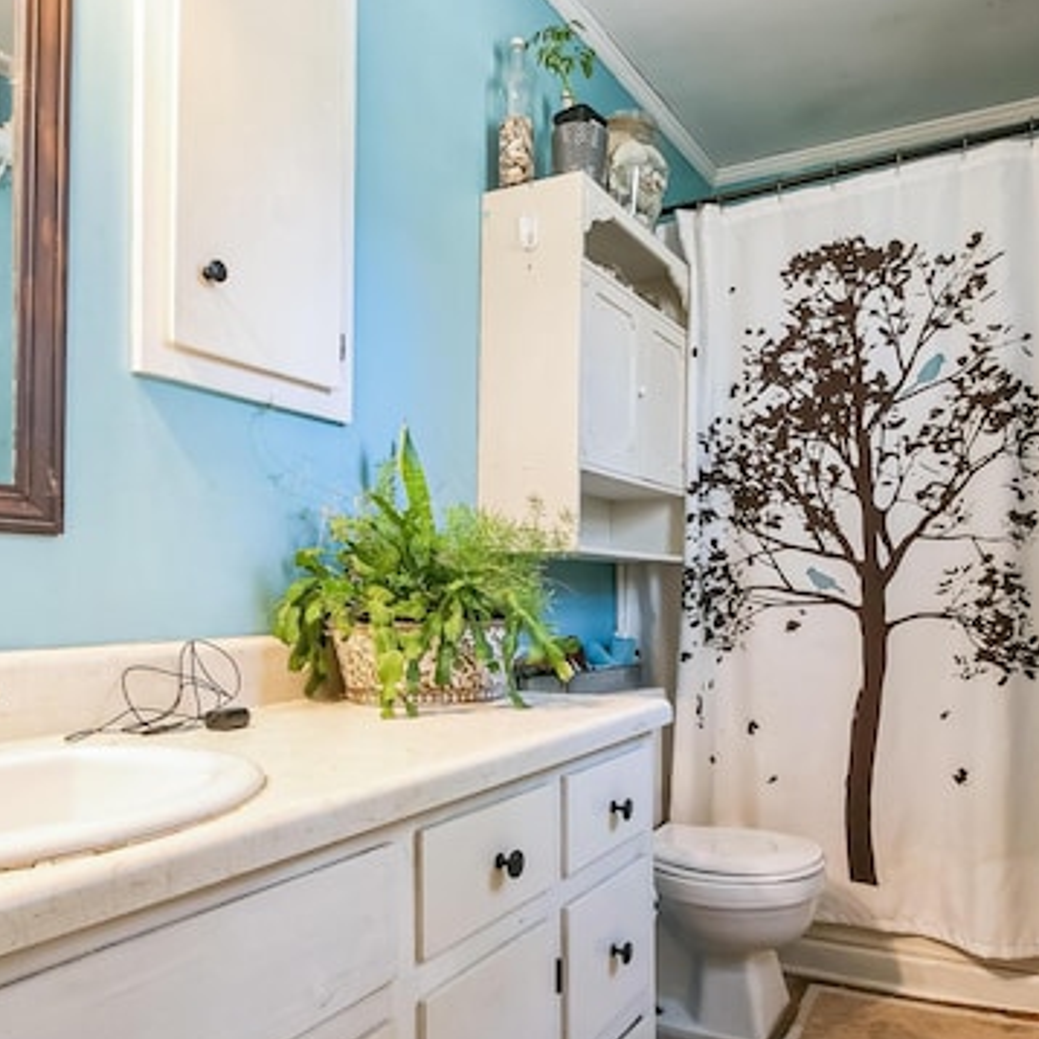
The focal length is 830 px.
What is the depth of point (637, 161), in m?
2.078
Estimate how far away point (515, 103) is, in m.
1.905
